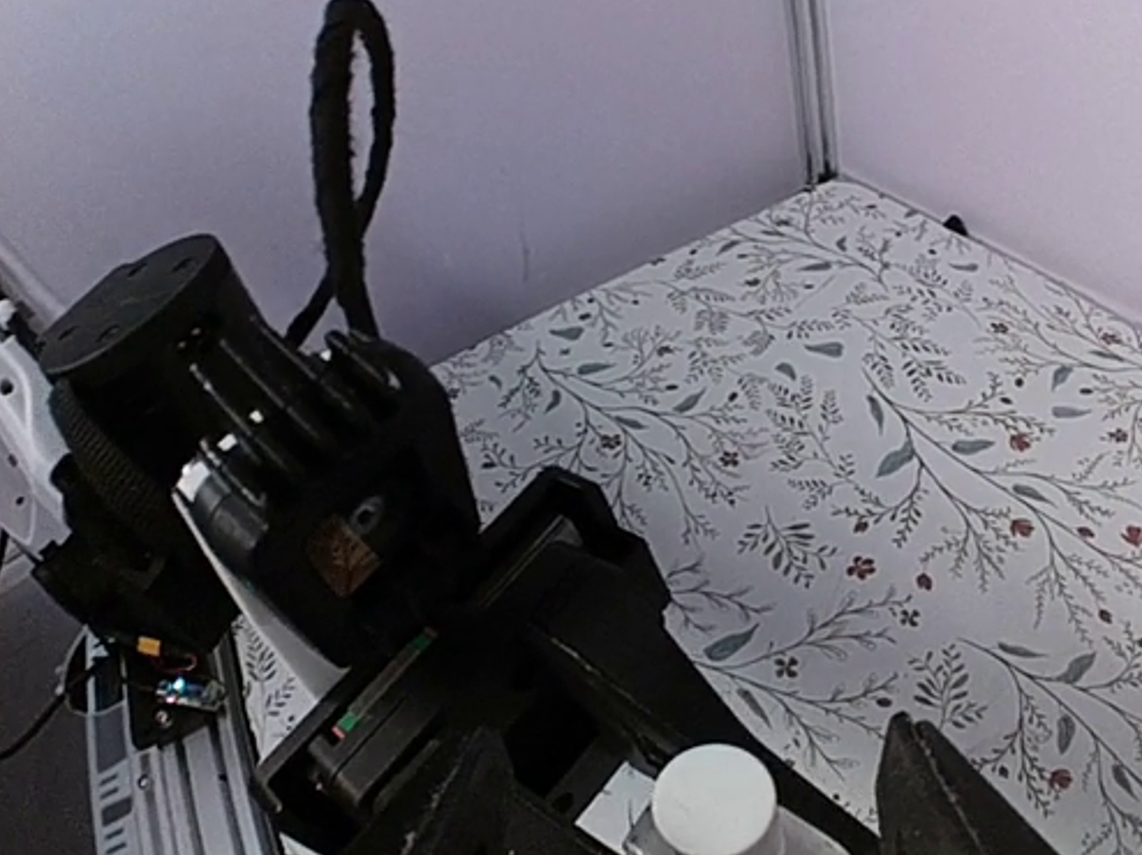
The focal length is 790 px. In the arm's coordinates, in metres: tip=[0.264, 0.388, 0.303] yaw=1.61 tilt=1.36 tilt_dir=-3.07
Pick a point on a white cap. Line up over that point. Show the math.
White cap: pixel (713, 805)
Spot straight below the gripper: (688, 765)
Error right in the image: about 0.004 m
Error up in the image: about -0.007 m
Image right, in the arm's axes = (cos(yaw), sin(yaw)) = (cos(1.61), sin(1.61)) = (-0.039, 0.999)
Image up, in the arm's axes = (-sin(yaw), cos(yaw)) = (-0.999, -0.039)
Move = error right * image right + error up * image up = 0.004 * (-0.039, 0.999) + (-0.007) * (-0.999, -0.039) = (0.007, 0.004) m
Target = tip + move = (0.264, 0.388) + (0.007, 0.004) = (0.271, 0.392) m
Length of the move = sqrt(0.007^2 + 0.004^2) = 0.008 m
Lined up before moving (within 0.02 m)? 0.008 < 0.02, so yes
